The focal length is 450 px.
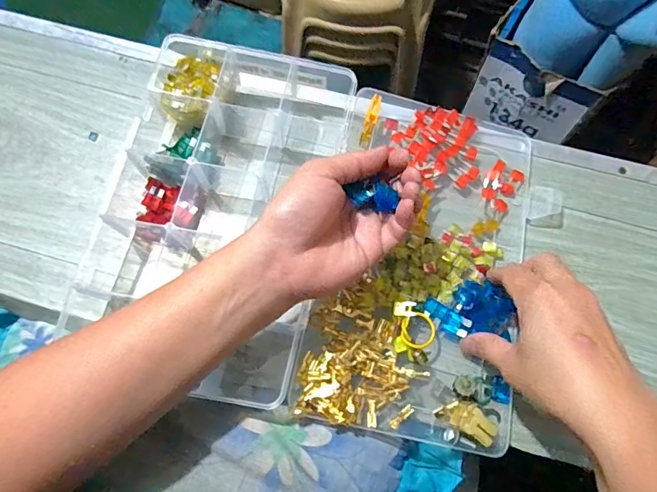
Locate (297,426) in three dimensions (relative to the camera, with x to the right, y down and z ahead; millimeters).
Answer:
(-22, 127, 319)

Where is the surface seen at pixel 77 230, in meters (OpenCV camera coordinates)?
(-0.214, -0.013, 0.386)

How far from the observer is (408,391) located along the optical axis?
335mm

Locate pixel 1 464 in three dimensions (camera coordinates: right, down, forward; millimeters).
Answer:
(-167, 112, 231)

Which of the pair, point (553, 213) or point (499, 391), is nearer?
point (499, 391)

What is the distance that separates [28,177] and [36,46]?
145 mm

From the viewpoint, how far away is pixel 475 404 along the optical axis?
326 mm

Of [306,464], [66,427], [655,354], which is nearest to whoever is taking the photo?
[66,427]

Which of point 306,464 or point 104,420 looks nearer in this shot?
point 104,420

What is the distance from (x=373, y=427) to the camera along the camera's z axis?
1.052 ft

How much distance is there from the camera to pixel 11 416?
0.239 m

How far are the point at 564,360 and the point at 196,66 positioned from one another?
358 millimetres

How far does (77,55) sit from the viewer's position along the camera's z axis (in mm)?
450

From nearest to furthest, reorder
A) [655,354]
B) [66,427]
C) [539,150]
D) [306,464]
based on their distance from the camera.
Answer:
[66,427], [306,464], [655,354], [539,150]

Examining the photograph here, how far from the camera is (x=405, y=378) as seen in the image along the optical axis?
1.092ft

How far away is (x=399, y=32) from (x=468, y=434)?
0.815m

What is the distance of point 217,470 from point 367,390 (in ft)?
0.385

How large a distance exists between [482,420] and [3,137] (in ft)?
1.563

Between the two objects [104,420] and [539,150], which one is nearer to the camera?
[104,420]

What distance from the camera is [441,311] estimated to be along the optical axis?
0.355 m

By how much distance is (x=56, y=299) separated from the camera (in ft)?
1.193

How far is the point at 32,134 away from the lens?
16.40 inches

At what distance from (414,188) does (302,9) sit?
0.765 meters
